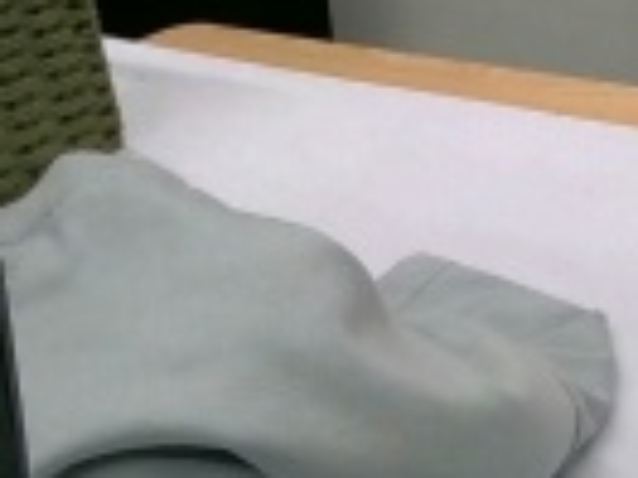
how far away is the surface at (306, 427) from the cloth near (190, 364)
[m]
Estimated: 0.028 m.
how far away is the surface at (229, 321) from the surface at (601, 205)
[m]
Estimated: 0.234 m.
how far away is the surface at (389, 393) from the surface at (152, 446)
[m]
Estimated: 0.051 m.
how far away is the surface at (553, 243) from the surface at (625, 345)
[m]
Estimated: 0.074 m.
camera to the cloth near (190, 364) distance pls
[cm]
Roughly 22.5 cm.
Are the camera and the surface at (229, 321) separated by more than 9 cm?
yes
